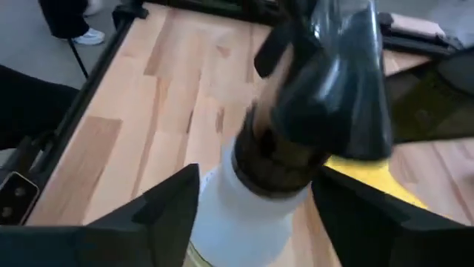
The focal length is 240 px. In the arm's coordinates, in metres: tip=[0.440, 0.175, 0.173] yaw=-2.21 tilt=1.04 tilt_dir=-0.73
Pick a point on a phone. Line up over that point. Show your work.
Phone: at (430, 90)
Going straight down, the gripper lands at: (258, 175)
Offset right in the image ≈ 0.150 m
Offset up in the image ≈ 0.095 m
Image right, in the arm's axes = (cos(yaw), sin(yaw)) = (cos(-2.21), sin(-2.21)) = (-0.597, -0.803)
Image up, in the arm's axes = (-sin(yaw), cos(yaw)) = (0.803, -0.597)
Move = offset right · image right + offset up · image up = 0.150 · (-0.597, -0.803) + 0.095 · (0.803, -0.597) = (-0.013, -0.177) m
Goal = tip + move = (0.440, 0.175) + (-0.013, -0.177) = (0.427, -0.002) m
Length of the move = √((-0.013)² + (-0.177)²) = 0.177 m
Already lined up (within 0.02 m)? 0.177 ≥ 0.02, so no
